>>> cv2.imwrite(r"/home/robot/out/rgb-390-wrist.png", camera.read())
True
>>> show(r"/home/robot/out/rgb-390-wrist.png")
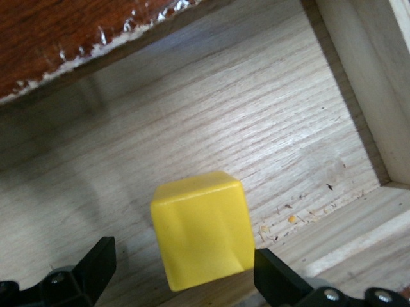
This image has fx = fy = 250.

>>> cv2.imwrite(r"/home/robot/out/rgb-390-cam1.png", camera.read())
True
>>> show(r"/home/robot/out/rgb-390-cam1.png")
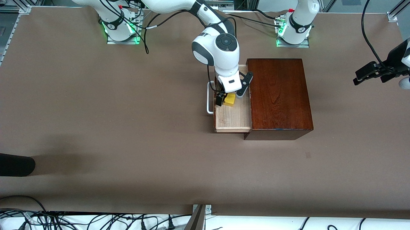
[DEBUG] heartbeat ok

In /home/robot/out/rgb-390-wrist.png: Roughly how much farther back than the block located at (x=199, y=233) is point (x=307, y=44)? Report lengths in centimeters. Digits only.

4.7

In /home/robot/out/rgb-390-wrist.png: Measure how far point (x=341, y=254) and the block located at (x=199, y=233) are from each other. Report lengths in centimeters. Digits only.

8.9

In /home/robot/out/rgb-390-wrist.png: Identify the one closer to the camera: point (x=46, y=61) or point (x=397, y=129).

point (x=46, y=61)

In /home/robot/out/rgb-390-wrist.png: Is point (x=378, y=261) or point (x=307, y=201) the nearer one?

point (x=378, y=261)

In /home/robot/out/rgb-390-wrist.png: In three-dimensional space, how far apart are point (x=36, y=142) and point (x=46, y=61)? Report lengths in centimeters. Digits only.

10.6

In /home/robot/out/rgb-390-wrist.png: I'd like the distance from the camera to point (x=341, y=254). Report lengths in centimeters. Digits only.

14.8

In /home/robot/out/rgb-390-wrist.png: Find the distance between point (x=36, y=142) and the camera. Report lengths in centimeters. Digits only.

16.6

